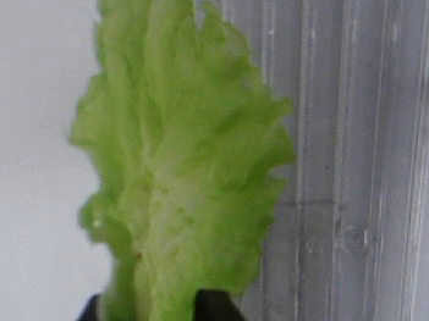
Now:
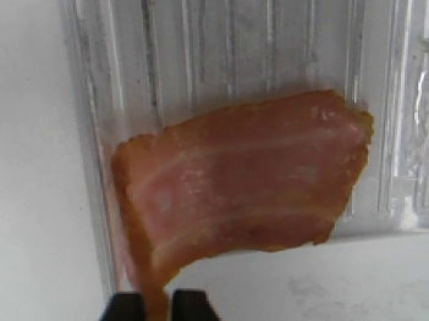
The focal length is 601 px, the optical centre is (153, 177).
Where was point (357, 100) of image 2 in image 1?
out of view
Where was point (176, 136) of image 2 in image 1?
out of view
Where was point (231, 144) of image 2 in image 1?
out of view
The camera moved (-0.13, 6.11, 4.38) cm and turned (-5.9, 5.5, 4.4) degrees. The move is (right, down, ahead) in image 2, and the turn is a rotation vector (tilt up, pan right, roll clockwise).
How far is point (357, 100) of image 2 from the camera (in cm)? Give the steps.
Match in image 1: out of view, so can't triangulate
Depth by eye ≈ 17.0 cm
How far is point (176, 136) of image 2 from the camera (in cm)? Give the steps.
Match in image 1: out of view, so can't triangulate
Depth by eye ≈ 16.5 cm
